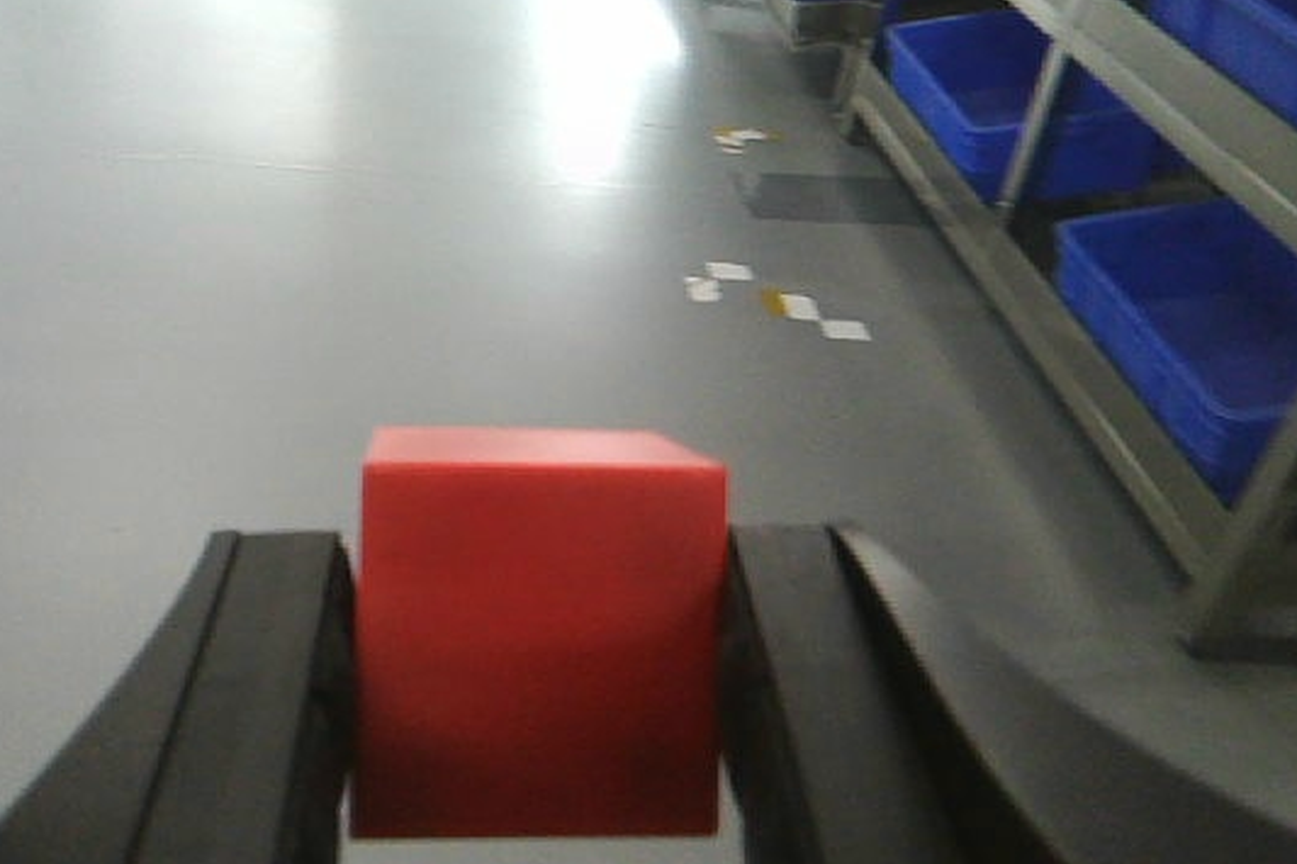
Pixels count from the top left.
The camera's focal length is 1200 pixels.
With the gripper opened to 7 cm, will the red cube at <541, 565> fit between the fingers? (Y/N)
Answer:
Y.
